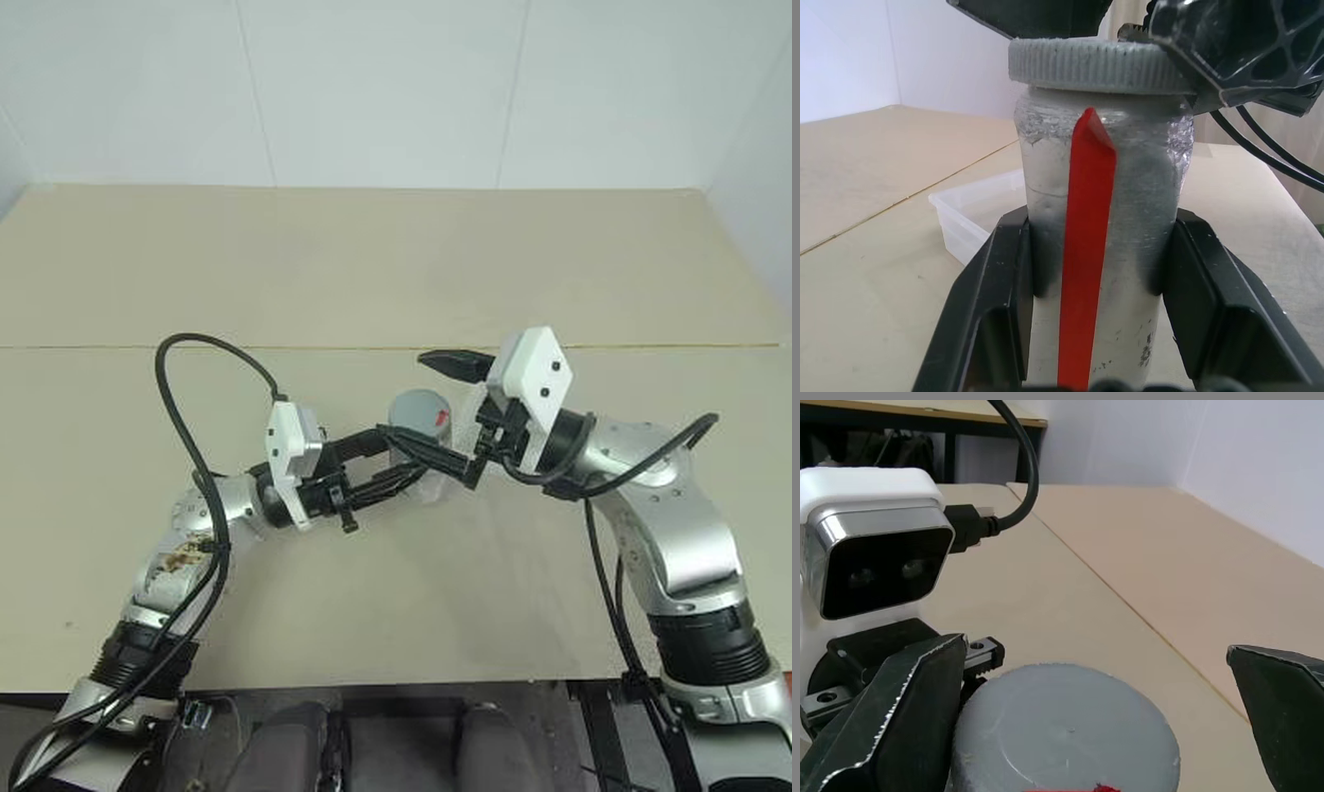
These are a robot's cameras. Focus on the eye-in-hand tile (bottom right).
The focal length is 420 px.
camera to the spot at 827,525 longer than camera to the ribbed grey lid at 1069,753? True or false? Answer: True.
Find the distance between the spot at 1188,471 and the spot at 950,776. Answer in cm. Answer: 84 cm.
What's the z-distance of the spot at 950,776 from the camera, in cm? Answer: 8 cm.
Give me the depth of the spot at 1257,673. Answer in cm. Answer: 9 cm.
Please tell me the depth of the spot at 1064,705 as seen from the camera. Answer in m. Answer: 0.09 m.
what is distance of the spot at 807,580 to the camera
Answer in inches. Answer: 5 in.
